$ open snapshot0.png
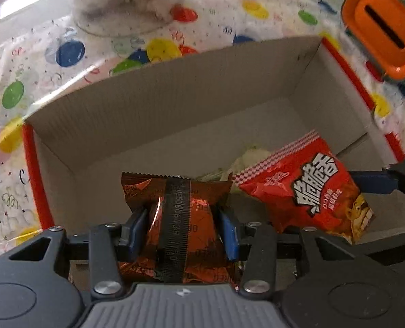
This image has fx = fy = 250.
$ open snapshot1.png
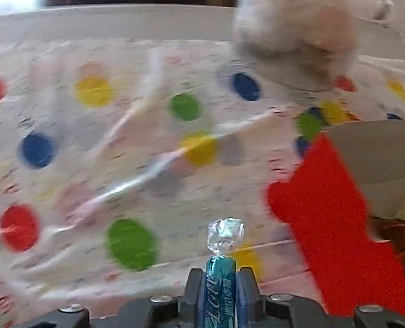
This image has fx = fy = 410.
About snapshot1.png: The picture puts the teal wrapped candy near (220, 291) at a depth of 0.127 metres.
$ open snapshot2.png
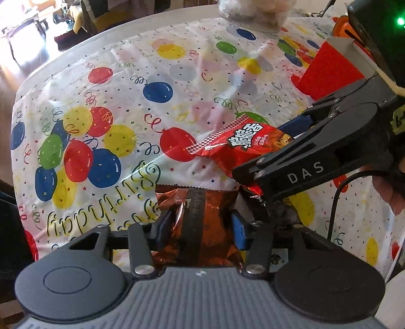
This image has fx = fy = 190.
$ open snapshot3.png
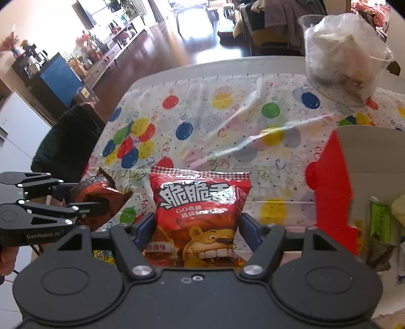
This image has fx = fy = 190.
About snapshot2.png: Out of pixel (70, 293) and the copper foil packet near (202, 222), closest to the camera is pixel (70, 293).
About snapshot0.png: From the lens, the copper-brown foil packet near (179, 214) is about 0.129 metres away.
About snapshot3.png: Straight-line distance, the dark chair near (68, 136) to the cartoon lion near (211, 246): 0.662 metres.
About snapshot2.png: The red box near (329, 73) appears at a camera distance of 0.228 metres.
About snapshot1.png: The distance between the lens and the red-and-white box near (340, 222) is 0.335 metres.
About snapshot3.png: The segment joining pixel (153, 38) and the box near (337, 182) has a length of 3.902 metres.
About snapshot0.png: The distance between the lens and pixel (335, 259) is 0.079 metres.
